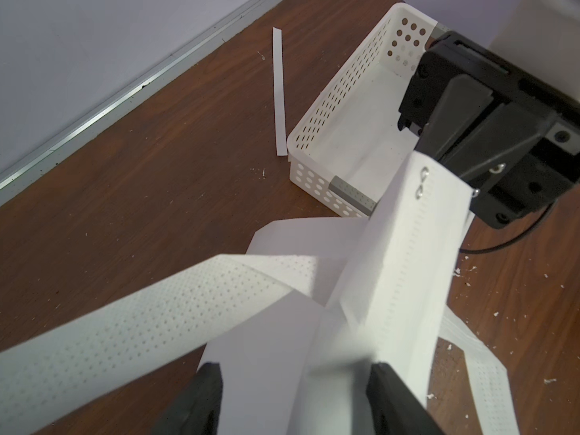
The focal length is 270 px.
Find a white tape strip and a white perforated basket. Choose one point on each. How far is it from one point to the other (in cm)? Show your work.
White tape strip: at (280, 130), depth ≈ 39.1 cm
White perforated basket: at (349, 148), depth ≈ 39.6 cm
Offset across the image ≈ 10.5 cm
Depth offset = 39.6 − 39.1 = 0.5 cm
Total distance = √(offset across the image² + depth offset²) = √(10.5² + 0.5²) = 10.5 cm
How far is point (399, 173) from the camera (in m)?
0.103
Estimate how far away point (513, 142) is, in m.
0.117
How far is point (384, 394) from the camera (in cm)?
6.7
